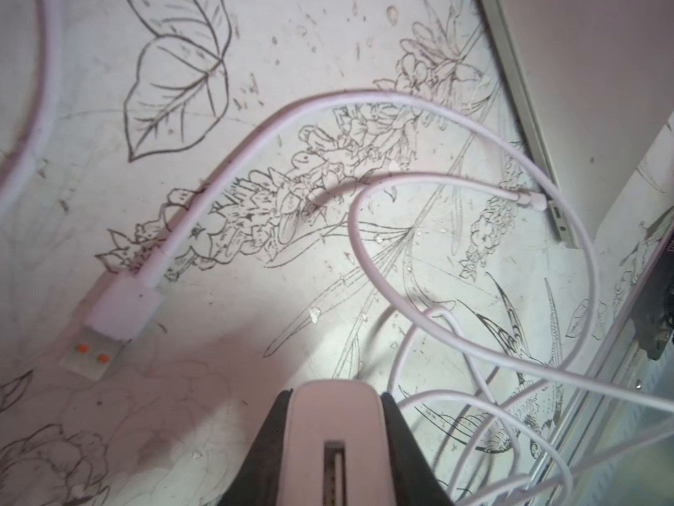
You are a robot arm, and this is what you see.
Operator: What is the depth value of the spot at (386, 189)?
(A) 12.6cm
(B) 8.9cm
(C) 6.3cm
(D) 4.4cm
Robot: A
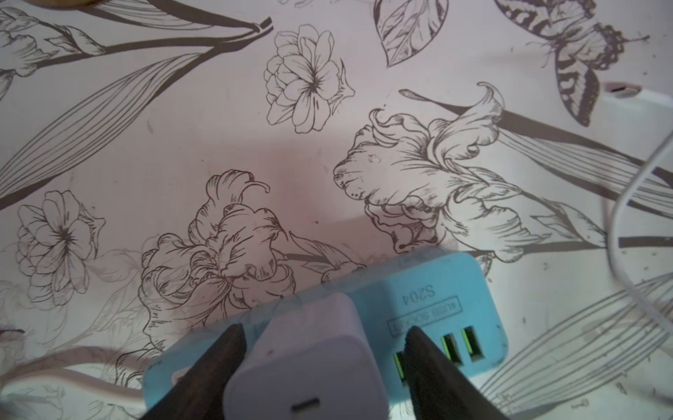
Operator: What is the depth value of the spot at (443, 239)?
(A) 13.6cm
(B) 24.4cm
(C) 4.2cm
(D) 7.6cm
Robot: A
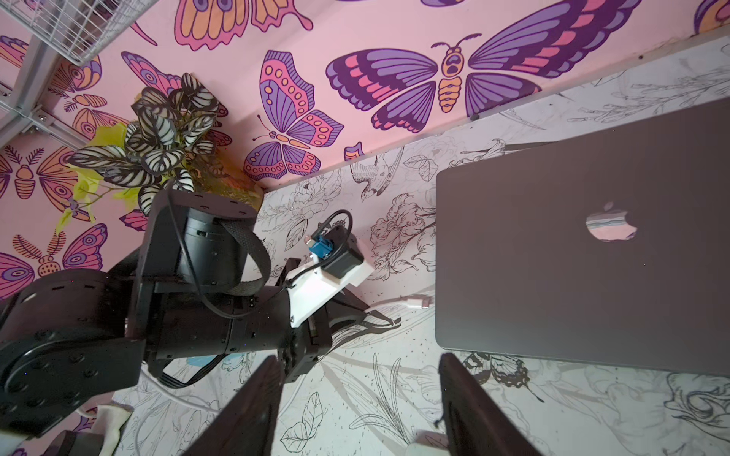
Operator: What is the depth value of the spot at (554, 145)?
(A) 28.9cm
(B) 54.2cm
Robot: A
